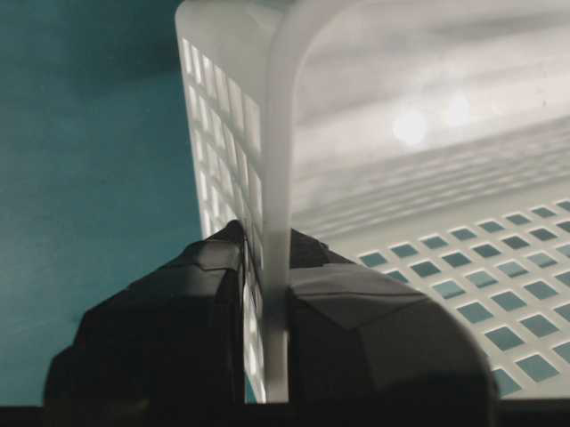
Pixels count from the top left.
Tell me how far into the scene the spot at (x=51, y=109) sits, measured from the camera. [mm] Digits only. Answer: 221
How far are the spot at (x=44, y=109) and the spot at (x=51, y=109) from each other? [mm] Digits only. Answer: 2
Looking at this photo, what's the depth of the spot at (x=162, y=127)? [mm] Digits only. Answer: 241
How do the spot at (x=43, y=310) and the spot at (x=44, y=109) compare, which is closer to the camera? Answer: spot at (x=44, y=109)
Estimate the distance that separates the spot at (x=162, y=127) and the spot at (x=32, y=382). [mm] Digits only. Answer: 136
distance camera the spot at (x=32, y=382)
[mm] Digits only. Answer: 265
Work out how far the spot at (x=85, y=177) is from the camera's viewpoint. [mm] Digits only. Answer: 237
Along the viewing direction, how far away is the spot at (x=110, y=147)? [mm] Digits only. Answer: 236
